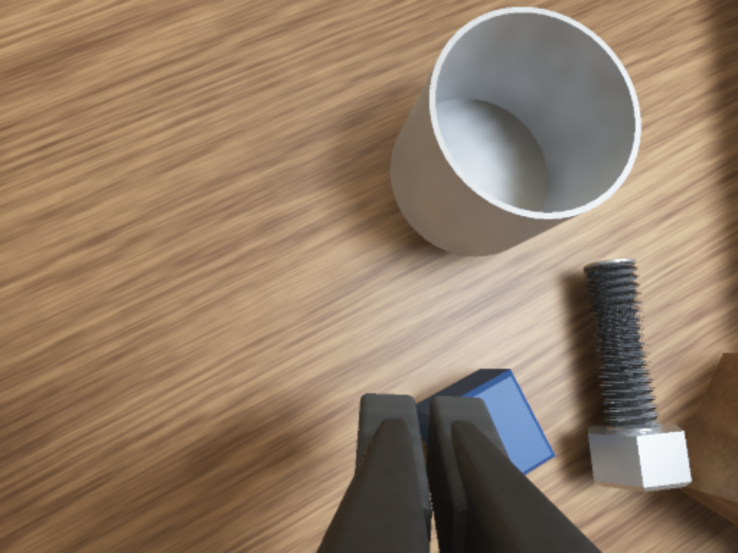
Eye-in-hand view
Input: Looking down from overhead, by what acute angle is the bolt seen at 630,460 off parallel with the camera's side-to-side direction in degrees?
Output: 86
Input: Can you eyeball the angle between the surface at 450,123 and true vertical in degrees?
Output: 90
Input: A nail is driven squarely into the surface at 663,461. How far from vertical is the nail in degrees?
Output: 0
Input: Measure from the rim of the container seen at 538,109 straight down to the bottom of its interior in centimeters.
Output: 4.6
